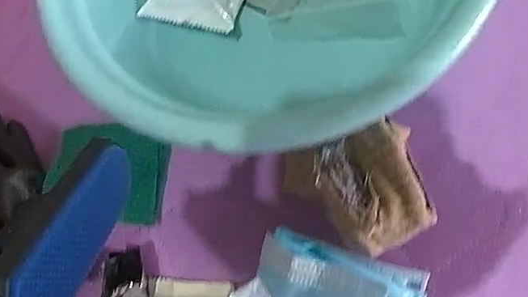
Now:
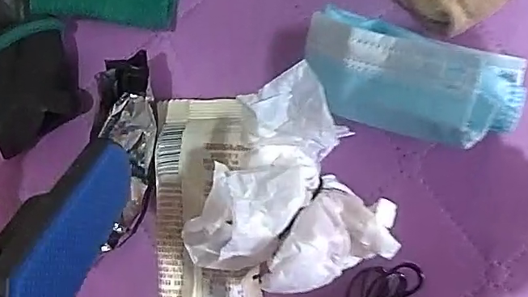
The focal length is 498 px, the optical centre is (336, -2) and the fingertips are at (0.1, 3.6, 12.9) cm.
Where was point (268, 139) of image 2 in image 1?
out of view
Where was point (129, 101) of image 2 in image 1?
[128, 287]
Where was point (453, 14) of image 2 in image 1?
[371, 248]
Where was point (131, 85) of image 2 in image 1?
[128, 271]
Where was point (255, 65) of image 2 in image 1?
[224, 261]
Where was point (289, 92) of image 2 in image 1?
out of view
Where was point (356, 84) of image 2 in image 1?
[297, 293]
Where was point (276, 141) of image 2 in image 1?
out of view
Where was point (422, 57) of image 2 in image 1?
[345, 279]
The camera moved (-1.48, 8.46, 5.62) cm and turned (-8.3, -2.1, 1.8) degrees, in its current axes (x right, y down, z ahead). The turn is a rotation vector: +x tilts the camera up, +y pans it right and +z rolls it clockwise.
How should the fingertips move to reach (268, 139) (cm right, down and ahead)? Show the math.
Match in image 1: out of view, so can't triangulate
Estimated depth ≈ 16.4 cm
Right of the camera ≈ -2.3 cm
Down from the camera ≈ 4.8 cm
From the fingertips = (right, down, depth) - fingertips = (-2.3, 4.8, 16.4) - (0.1, 3.6, 12.9) = (-2.4, 1.2, 3.5) cm
Between the fingers? no
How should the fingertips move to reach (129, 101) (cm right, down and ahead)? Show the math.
Match in image 1: (128, 287)
Lens distortion: too large to triangulate
Estimated depth ≈ 19.1 cm
Right of the camera ≈ -8.6 cm
Down from the camera ≈ 4.3 cm
From the fingertips = (right, down, depth) - fingertips = (-8.6, 4.3, 19.1) - (0.1, 3.6, 12.9) = (-8.7, 0.7, 6.2) cm
Between the fingers? no
